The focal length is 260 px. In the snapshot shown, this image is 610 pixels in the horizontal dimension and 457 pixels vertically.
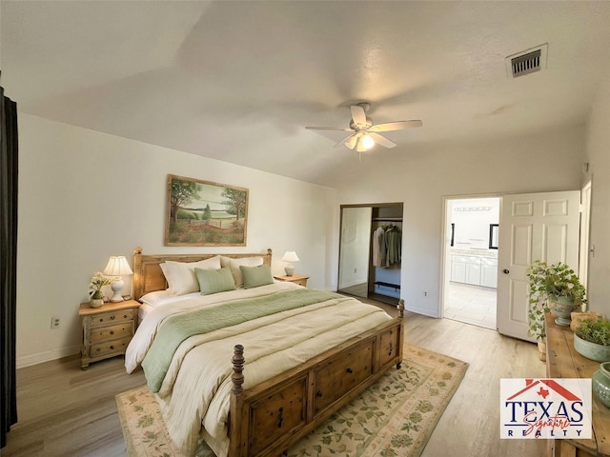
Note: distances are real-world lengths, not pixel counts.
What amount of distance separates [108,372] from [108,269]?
3.42 ft

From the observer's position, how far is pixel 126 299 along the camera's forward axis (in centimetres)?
306

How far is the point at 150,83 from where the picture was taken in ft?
7.77

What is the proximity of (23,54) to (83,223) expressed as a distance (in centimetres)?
162

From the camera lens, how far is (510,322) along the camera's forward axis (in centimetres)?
364

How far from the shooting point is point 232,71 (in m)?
2.26

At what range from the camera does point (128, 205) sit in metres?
3.21

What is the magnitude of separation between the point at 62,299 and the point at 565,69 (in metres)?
5.27

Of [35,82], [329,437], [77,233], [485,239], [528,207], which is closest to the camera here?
[329,437]

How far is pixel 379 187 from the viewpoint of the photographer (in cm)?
522

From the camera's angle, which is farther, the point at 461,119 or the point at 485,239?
the point at 485,239

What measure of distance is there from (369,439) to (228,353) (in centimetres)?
118

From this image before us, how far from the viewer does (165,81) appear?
2359 mm

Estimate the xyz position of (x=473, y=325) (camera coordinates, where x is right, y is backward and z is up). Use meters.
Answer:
(2.66, -4.09, -1.53)

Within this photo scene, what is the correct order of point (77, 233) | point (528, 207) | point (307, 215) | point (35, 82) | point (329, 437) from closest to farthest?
1. point (329, 437)
2. point (35, 82)
3. point (77, 233)
4. point (528, 207)
5. point (307, 215)

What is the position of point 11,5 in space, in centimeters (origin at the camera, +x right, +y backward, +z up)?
(-179, -158, 136)

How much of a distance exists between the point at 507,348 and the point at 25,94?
5.87 metres

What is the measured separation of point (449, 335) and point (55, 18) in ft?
16.7

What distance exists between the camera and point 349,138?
2.96 m

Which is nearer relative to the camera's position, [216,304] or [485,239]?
[216,304]

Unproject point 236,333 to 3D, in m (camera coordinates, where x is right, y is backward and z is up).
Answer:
(-0.54, -2.04, -0.83)

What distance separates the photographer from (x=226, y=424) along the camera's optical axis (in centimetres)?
144

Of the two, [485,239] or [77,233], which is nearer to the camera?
[77,233]
